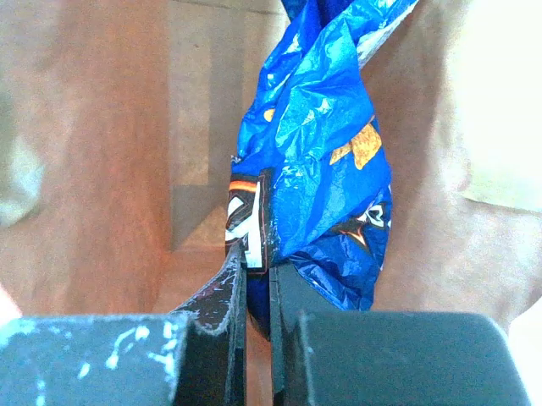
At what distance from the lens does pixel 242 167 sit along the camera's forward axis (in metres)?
0.13

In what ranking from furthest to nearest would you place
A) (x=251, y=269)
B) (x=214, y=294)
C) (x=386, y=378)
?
(x=251, y=269) > (x=214, y=294) > (x=386, y=378)

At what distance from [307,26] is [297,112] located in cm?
3.8

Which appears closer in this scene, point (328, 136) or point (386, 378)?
point (386, 378)

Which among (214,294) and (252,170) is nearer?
(214,294)

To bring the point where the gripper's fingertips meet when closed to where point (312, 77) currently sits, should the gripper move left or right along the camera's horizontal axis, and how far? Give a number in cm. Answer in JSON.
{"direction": "right", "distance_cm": 1.9}

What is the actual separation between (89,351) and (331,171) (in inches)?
4.18

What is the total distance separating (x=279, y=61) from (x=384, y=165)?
0.193ft

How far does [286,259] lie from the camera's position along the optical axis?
121mm

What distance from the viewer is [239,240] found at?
124 millimetres

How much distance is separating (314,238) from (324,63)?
0.06 metres

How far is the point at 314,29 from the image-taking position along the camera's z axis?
132 mm

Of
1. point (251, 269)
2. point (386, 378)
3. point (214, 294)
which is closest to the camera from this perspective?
point (386, 378)

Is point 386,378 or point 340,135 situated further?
point 340,135

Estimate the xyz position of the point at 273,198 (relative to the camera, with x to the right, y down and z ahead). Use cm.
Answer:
(0.1, -0.3, 12.3)

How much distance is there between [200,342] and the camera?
0.04 meters

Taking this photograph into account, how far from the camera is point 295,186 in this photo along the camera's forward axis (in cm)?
12.3

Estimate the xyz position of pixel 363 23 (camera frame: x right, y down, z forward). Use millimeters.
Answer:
(35, -69, 124)

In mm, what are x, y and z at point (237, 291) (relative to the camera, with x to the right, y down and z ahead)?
(-9, 24, 93)

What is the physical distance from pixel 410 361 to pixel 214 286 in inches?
2.77

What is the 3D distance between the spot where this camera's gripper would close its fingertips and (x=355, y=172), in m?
0.05

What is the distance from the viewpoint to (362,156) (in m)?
0.13

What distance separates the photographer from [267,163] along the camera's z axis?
12.4 cm

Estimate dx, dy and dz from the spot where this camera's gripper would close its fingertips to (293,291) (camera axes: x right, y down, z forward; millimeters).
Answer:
(10, 3, -59)

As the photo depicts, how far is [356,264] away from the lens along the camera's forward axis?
0.431 feet

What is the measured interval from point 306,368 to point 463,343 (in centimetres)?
1.6
